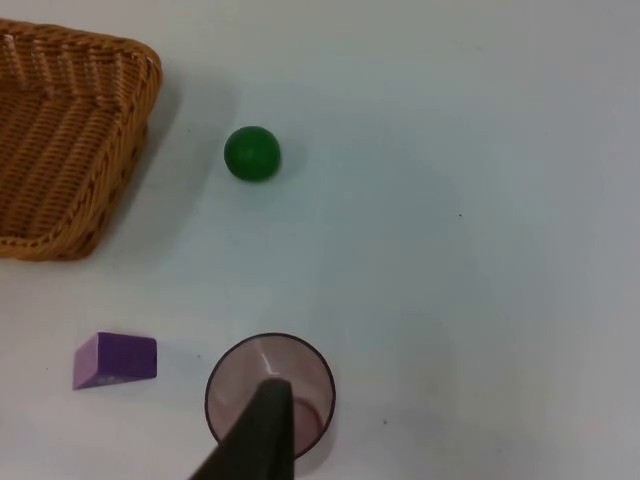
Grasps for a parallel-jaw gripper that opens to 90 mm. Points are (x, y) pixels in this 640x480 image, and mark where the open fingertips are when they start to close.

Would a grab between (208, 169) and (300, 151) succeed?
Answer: Yes

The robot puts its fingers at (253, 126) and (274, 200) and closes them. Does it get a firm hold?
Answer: Yes

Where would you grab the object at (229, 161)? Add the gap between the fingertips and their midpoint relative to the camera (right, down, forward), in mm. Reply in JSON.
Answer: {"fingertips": [[213, 176], [295, 150]], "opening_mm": 70, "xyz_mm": [-52, -77, 497]}

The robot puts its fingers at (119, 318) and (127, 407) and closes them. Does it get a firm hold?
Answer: Yes

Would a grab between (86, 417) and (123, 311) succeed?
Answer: Yes

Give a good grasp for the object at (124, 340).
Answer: [[110, 328], [111, 401]]

